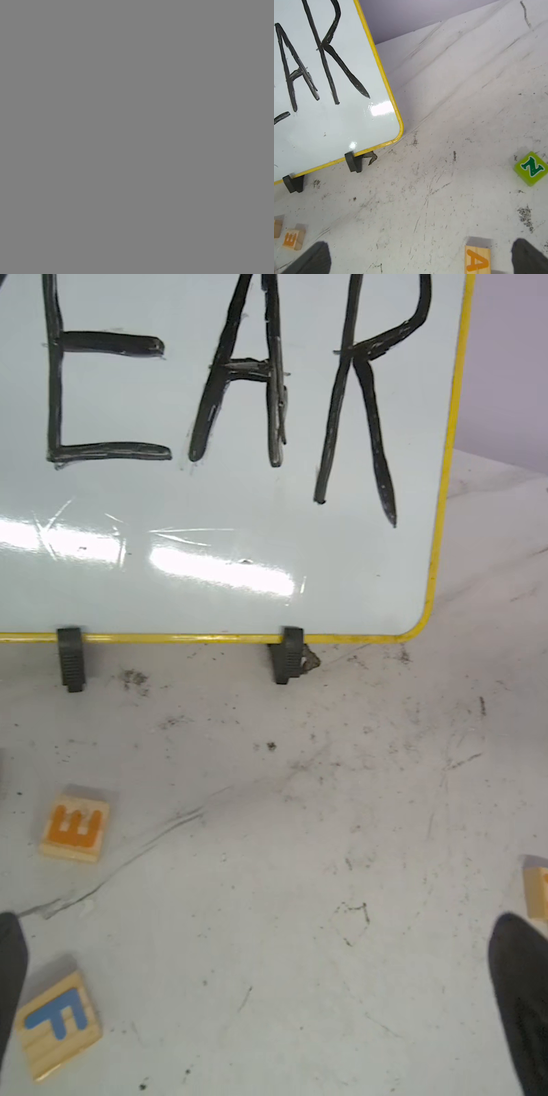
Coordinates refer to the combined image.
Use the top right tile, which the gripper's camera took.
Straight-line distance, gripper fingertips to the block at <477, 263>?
about 16.8 cm

